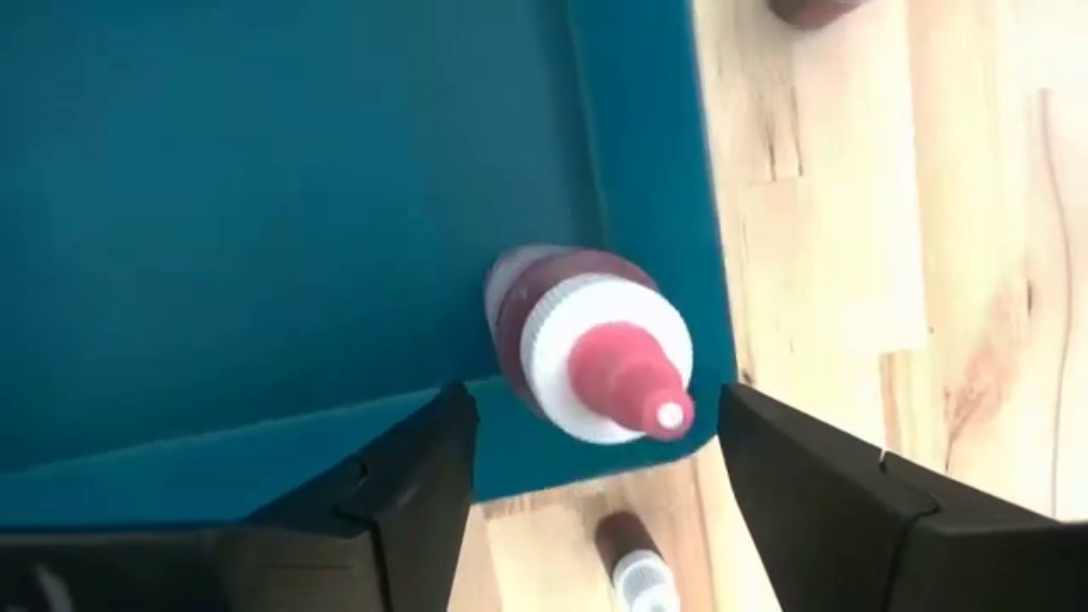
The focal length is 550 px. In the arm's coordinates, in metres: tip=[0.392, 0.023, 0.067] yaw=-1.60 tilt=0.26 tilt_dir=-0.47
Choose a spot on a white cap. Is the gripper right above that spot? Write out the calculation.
White cap: pixel (643, 580)
Where the gripper would land: (599, 404)
Offset right in the picture ≈ 0.025 m
Offset up in the picture ≈ -0.070 m
Picture right, in the arm's axes = (cos(yaw), sin(yaw)) = (cos(-1.60), sin(-1.60)) = (-0.029, -1.000)
Picture up, in the arm's axes = (-sin(yaw), cos(yaw)) = (1.000, -0.029)
Move = offset right × picture right + offset up × picture up = 0.025 × (-0.029, -1.000) + (-0.070) × (1.000, -0.029) = (-0.071, -0.023) m
Target = tip + move = (0.392, 0.023) + (-0.071, -0.023) = (0.321, 0.000) m
Distance to move = √((-0.071)² + (-0.023)²) = 0.075 m
Lined up (within 0.02 m)? 0.075 ≥ 0.02, so no
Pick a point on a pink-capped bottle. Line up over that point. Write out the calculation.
Pink-capped bottle: pixel (590, 339)
Where the gripper would land: (599, 404)
Offset right in the picture ≈ -0.005 m
Offset up in the picture ≈ 0.017 m
Picture right, in the arm's axes = (cos(yaw), sin(yaw)) = (cos(-1.60), sin(-1.60)) = (-0.029, -1.000)
Picture up, in the arm's axes = (-sin(yaw), cos(yaw)) = (1.000, -0.029)
Move = offset right × picture right + offset up × picture up = -0.005 × (-0.029, -1.000) + 0.017 × (1.000, -0.029) = (0.017, 0.005) m
Target = tip + move = (0.392, 0.023) + (0.017, 0.005) = (0.409, 0.028) m
Distance to move = √(0.017² + 0.005²) = 0.018 m
Already lined up (within 0.02 m)? 0.018 < 0.02, so yes
